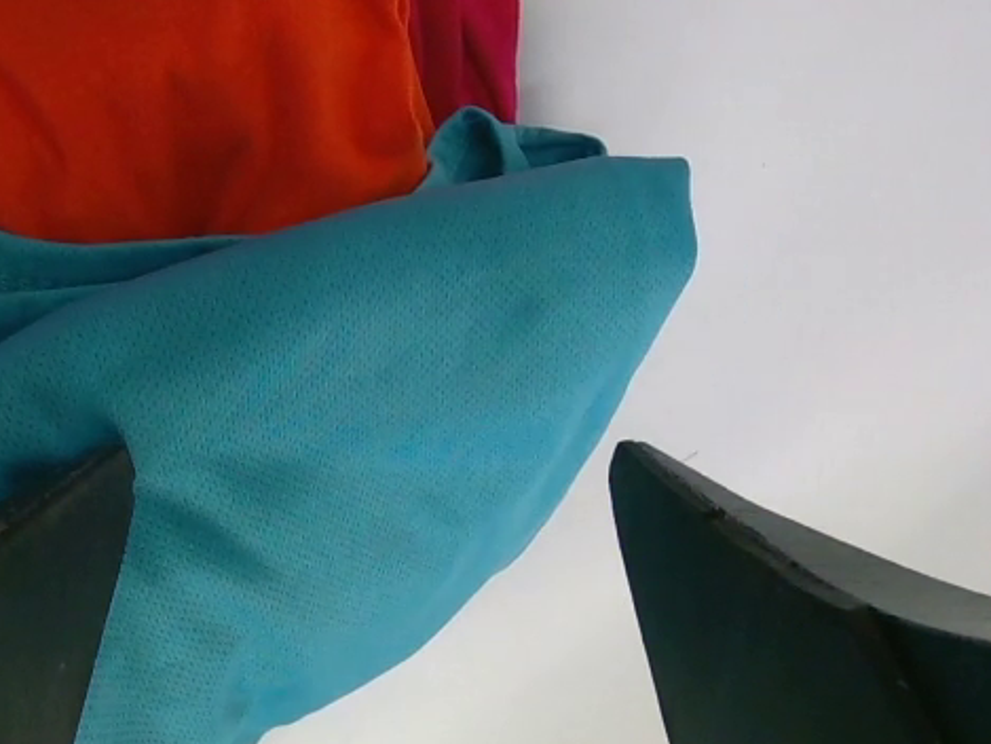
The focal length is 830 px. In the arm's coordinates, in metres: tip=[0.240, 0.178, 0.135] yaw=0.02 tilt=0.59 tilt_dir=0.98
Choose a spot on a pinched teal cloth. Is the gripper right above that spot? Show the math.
Pinched teal cloth: at (356, 400)
Spot straight below the gripper: (353, 442)
Error right in the picture ≈ 0.000 m
Error up in the picture ≈ 0.010 m
Picture right, in the arm's axes = (cos(yaw), sin(yaw)) = (cos(0.02), sin(0.02)) = (1.000, 0.020)
Picture up, in the arm's axes = (-sin(yaw), cos(yaw)) = (-0.020, 1.000)
Move = error right × picture right + error up × picture up = 0.000 × (1.000, 0.020) + 0.010 × (-0.020, 1.000) = (0.000, 0.010) m
New position = tip + move = (0.240, 0.178) + (0.000, 0.010) = (0.240, 0.188) m
Distance to move = √(0.000² + 0.010²) = 0.010 m
Lined up (within 0.02 m)? 0.010 < 0.02, so yes
